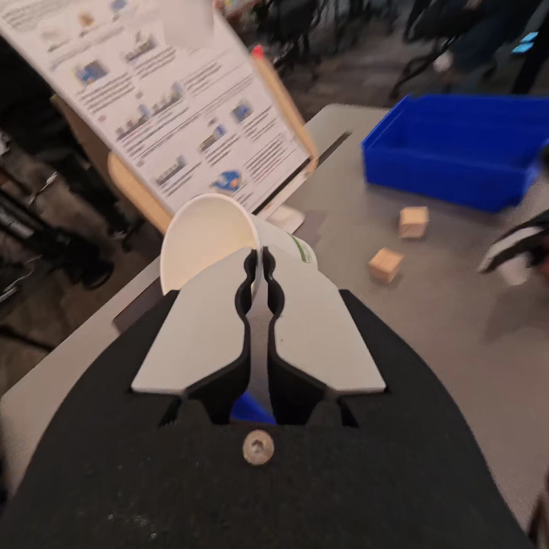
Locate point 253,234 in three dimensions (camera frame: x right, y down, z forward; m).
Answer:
(-0.012, -0.021, 0.136)

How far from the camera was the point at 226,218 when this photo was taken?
152mm

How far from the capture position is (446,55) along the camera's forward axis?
1769mm

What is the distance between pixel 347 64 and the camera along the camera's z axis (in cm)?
272.2

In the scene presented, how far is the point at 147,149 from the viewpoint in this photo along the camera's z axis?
1.201 feet

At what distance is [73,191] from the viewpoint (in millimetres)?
1451

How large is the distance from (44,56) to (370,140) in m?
0.573

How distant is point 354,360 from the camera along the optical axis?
0.235ft

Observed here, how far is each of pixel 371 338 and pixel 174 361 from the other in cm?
5.6

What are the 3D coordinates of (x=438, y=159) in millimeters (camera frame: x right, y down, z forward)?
(294, -210, 480)

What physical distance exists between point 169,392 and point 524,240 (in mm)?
432

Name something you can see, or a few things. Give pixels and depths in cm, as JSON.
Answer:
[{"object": "table", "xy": [455, 343], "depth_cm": 40.2}, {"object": "cup", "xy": [211, 239], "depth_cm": 15.8}]

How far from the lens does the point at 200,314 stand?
3.30 inches

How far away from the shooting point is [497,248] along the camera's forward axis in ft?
1.129

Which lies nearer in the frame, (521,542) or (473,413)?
(521,542)

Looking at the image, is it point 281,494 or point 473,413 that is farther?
point 473,413

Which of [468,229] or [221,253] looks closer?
[221,253]

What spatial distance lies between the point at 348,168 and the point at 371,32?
11.930ft
